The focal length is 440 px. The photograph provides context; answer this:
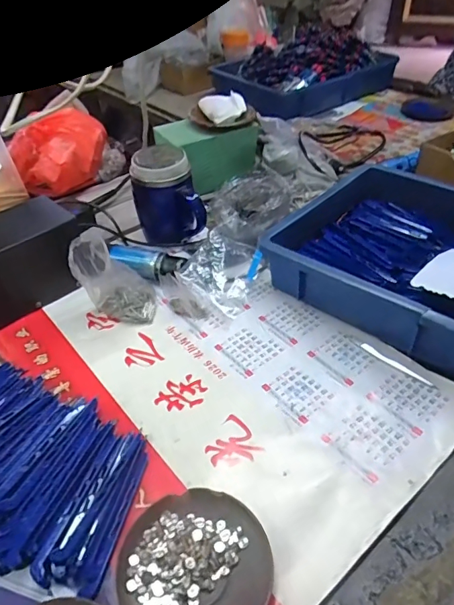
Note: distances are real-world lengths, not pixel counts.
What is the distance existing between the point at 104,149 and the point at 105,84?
57.6 cm

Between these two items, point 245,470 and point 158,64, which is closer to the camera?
point 245,470

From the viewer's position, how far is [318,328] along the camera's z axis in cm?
53.7

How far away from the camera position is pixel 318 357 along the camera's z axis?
0.502 meters

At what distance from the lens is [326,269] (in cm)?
50.7

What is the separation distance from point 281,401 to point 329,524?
0.128 meters

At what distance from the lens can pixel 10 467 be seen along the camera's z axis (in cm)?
38.6

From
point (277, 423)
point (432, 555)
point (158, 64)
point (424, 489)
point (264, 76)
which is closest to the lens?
point (432, 555)

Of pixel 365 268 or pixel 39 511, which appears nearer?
pixel 39 511

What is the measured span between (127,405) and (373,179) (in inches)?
19.60

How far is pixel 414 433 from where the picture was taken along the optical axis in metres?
0.422

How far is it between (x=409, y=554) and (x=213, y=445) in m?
0.184

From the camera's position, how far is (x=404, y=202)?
676 millimetres

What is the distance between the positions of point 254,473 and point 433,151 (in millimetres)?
614

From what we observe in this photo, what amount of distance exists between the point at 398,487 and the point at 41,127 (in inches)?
28.88

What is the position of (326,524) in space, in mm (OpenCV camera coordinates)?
(82, 183, 364)

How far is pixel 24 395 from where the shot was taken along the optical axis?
0.451 meters

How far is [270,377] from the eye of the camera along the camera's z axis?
485mm

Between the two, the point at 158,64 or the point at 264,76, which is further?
the point at 158,64

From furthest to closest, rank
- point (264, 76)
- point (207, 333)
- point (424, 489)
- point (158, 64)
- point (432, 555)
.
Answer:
1. point (158, 64)
2. point (264, 76)
3. point (207, 333)
4. point (424, 489)
5. point (432, 555)

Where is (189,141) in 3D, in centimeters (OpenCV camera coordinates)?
(-6.2, -26.2, 71.8)

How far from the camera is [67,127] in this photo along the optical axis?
2.491 feet

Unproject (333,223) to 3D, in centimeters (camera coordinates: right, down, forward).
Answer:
(15.2, -11.4, 63.3)
